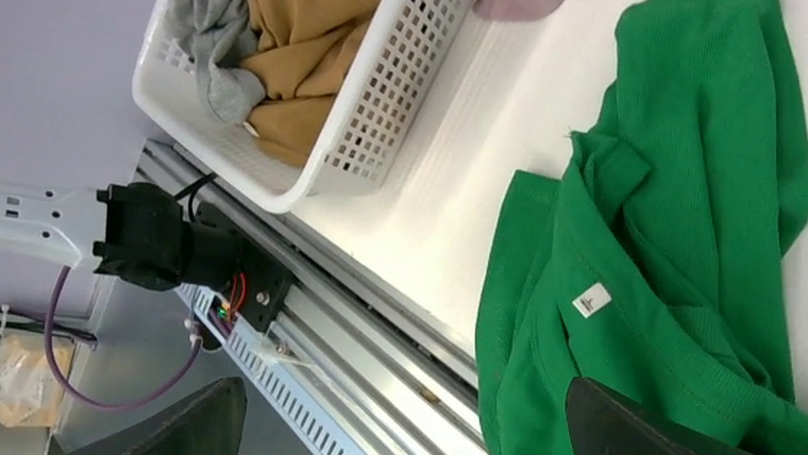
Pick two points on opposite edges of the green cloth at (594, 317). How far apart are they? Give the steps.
Real size ≈ 17.7 cm
Edges: (477, 332), (782, 294)
Size in pixels = √((782 − 477)² + (332 − 294)²) = 307 px
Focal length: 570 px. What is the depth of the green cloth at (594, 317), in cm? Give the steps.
Distance = focal length × real size / size in pixels = 570 × 17.7 / 307 = 32.9 cm
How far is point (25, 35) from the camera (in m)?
0.64
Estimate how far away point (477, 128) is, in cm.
43.5
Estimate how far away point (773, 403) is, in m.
0.26
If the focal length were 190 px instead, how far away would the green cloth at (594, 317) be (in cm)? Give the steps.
Distance = focal length × real size / size in pixels = 190 × 17.7 / 307 = 11.0 cm
